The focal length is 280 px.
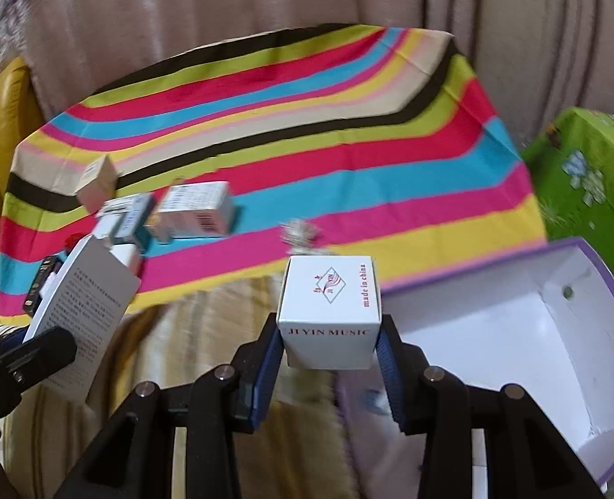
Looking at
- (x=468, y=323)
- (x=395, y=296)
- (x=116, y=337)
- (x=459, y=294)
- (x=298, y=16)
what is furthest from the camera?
(x=298, y=16)

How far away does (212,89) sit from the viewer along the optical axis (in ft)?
1.780

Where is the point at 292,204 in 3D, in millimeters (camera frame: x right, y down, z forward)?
(-15, -47, 282)

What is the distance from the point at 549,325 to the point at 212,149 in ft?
1.791

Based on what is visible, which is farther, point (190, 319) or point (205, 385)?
point (190, 319)

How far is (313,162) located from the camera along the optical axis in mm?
329

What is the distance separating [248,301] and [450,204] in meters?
0.223

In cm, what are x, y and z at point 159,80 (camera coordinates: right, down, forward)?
(-37.0, -40.7, 51.2)

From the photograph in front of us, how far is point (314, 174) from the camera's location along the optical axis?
12.24 inches

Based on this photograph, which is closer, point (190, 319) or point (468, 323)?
point (190, 319)

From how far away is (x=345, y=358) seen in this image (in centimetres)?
10.9

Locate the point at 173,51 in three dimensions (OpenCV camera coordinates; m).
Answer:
(-0.338, -0.476, 0.486)

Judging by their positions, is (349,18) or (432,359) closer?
(432,359)

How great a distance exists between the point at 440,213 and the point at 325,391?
0.201m

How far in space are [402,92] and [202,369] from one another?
18.91 inches

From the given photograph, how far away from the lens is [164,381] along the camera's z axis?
0.115m

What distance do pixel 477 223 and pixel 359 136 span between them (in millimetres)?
206

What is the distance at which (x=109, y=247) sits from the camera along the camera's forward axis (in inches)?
9.94

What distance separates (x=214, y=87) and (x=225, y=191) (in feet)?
1.486

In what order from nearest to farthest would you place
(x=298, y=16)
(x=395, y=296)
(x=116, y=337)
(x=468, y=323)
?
1. (x=116, y=337)
2. (x=395, y=296)
3. (x=468, y=323)
4. (x=298, y=16)

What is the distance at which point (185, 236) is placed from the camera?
267mm

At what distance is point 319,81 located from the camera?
1.716 ft

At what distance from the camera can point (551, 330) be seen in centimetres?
23.9
